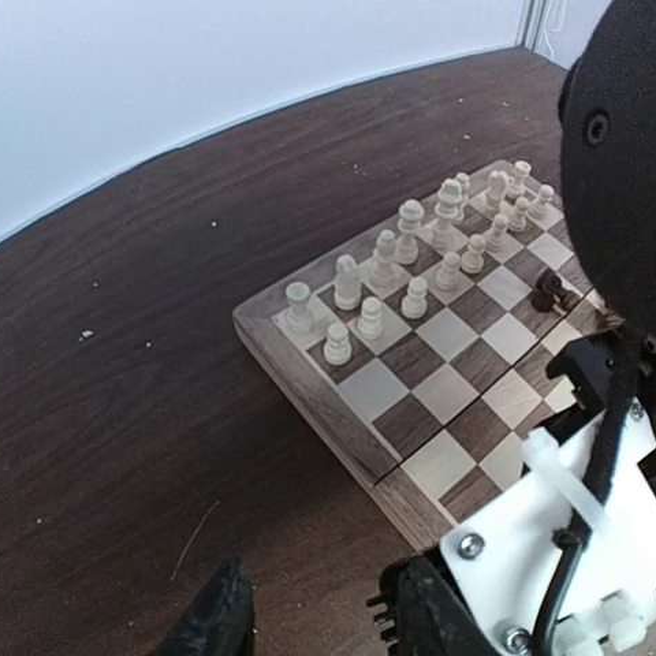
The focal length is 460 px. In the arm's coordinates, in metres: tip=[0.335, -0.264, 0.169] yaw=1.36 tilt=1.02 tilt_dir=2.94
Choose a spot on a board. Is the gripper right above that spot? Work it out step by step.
Board: at (435, 402)
Going straight down, the gripper lands at: (331, 602)
Offset right in the image ≈ 0.061 m
Offset up in the image ≈ 0.108 m
Image right, in the arm's axes = (cos(yaw), sin(yaw)) = (cos(1.36), sin(1.36)) = (0.209, 0.978)
Image up, in the arm's axes = (-sin(yaw), cos(yaw)) = (-0.978, 0.209)
Move = offset right × image right + offset up × image up = 0.061 × (0.209, 0.978) + 0.108 × (-0.978, 0.209) = (-0.093, 0.082) m
New position = tip + move = (0.335, -0.264) + (-0.093, 0.082) = (0.242, -0.182) m
Length of the move = √((-0.093)² + 0.082²) = 0.124 m
Lined up (within 0.02 m)? 0.124 ≥ 0.02, so no
